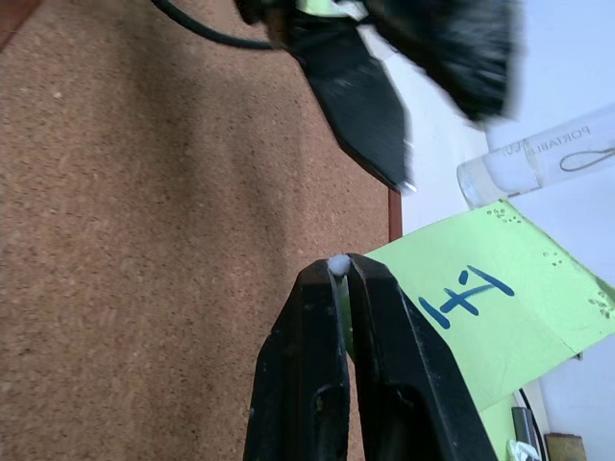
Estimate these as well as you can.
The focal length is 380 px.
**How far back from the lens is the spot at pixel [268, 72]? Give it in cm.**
The depth is 25.0 cm.

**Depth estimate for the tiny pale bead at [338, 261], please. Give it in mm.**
102 mm from the camera.

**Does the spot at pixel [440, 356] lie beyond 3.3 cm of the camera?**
yes

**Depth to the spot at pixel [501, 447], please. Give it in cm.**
37.2 cm.

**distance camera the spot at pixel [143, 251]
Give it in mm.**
Estimated at 152 mm.

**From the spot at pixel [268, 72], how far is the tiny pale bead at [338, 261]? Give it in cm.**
I get 18.9 cm.

